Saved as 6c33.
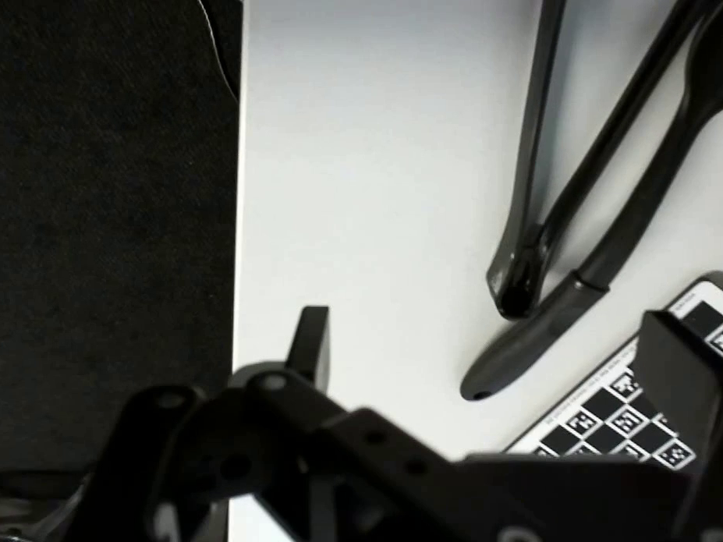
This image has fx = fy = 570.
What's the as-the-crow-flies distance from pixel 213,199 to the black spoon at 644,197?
41.6 in
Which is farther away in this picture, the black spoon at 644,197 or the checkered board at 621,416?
the checkered board
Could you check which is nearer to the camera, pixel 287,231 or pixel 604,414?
pixel 287,231
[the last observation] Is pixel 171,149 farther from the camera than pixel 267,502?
yes
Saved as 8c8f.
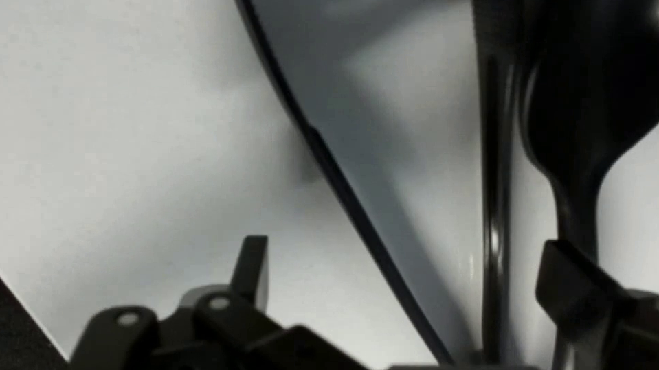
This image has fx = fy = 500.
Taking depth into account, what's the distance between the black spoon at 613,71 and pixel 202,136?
5.0 in
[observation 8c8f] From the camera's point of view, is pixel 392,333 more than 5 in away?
yes
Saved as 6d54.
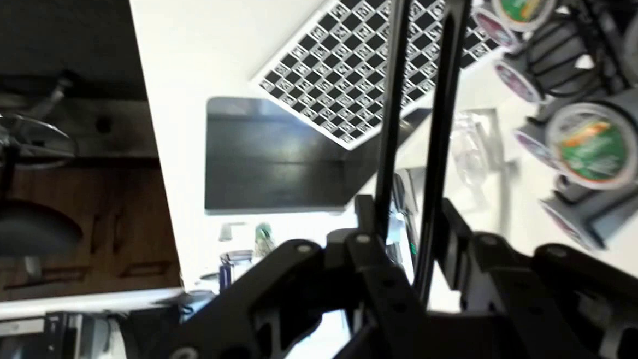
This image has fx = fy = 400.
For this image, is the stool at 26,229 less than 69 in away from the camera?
yes
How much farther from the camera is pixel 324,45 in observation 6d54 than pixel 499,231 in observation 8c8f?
12.3 in
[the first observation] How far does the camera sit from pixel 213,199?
48.2 in
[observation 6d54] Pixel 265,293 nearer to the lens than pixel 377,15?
yes
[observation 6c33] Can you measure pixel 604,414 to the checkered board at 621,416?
0.4 in
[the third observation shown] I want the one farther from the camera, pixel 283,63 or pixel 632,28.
pixel 283,63
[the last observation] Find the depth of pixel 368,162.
36.9 in
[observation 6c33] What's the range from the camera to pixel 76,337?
55.4 in
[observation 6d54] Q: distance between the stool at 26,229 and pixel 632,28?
61.4 in
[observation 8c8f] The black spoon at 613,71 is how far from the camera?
6.1 in
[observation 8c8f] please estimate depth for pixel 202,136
6.5 in
